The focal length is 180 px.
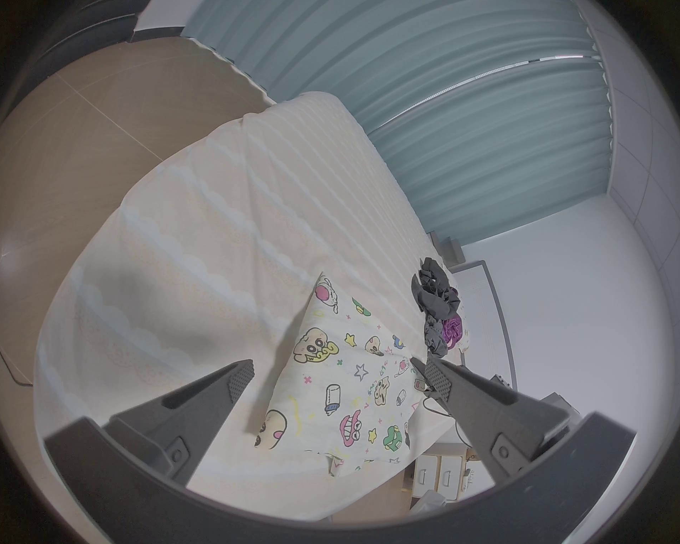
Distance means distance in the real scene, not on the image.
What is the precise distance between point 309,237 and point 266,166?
135 millimetres

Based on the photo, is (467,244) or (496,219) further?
(467,244)

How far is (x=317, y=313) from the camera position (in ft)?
0.713

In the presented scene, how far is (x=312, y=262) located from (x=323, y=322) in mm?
101

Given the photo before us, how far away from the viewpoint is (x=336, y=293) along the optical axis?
254mm

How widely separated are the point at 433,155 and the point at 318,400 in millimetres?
1663

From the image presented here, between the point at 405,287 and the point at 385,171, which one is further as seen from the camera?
the point at 385,171

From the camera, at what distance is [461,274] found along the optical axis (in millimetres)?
1784

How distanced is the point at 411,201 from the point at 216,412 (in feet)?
6.069

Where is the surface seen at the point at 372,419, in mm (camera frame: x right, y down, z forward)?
(46, 209, 216)

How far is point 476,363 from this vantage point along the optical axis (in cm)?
126.8

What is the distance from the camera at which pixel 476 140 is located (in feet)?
3.331

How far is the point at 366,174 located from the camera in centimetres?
64.3

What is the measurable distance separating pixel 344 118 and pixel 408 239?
0.675 metres

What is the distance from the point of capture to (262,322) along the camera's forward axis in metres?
0.184

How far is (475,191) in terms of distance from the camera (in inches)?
54.11

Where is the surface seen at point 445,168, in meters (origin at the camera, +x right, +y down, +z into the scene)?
(0.874, -0.853, 1.273)

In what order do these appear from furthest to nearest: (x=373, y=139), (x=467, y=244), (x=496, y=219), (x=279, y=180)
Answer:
(x=467, y=244) > (x=496, y=219) > (x=373, y=139) > (x=279, y=180)

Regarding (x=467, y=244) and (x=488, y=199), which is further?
(x=467, y=244)

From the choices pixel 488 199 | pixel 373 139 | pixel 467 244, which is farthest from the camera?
pixel 467 244

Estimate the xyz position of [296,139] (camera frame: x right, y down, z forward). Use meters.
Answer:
(-0.095, -0.293, 0.347)

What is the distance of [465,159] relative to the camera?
1.168 metres

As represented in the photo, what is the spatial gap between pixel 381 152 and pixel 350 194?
1.114m
